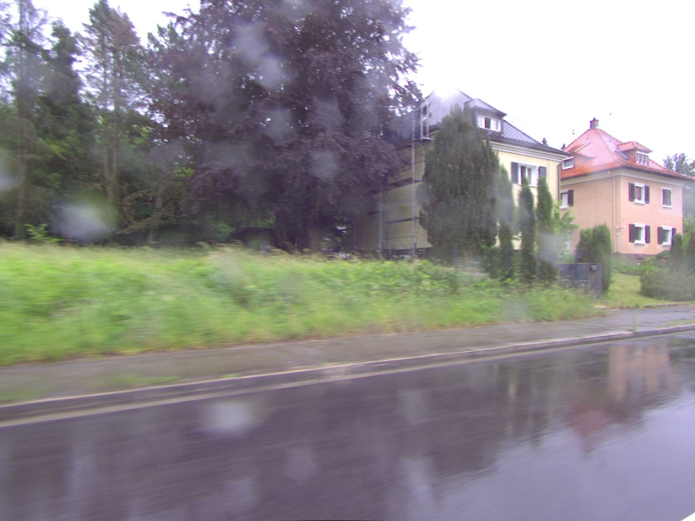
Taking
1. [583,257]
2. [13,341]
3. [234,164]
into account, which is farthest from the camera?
[234,164]

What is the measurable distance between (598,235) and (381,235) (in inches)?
548

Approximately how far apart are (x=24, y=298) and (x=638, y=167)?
38.0 m

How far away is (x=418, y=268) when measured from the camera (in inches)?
569

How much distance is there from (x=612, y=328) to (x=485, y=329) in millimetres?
2658

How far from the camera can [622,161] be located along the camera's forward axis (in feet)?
103

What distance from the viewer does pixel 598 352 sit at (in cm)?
1620

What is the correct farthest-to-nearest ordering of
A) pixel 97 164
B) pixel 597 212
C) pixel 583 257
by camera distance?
pixel 97 164 → pixel 597 212 → pixel 583 257

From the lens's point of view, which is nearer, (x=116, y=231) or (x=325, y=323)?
(x=325, y=323)

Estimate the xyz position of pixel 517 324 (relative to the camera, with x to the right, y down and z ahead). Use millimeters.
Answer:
(4011, 1449, 10185)

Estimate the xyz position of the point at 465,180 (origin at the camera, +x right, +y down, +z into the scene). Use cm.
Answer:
(548, -355, 2001)

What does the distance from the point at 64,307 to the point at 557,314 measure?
11260mm

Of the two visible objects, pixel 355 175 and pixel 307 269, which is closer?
pixel 307 269

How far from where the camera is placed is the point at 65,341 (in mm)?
5791

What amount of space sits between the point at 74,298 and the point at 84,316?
28.1 inches

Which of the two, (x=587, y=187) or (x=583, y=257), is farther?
(x=587, y=187)

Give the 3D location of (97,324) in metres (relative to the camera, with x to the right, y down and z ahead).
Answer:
(-3.82, 0.95, 6.41)

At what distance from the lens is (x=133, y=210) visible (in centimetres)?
3701

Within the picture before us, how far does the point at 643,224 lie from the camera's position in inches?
1335

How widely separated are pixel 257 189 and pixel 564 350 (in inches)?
684

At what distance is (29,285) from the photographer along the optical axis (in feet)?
22.4

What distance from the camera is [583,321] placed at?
34.9ft

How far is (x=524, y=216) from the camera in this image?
14878 millimetres
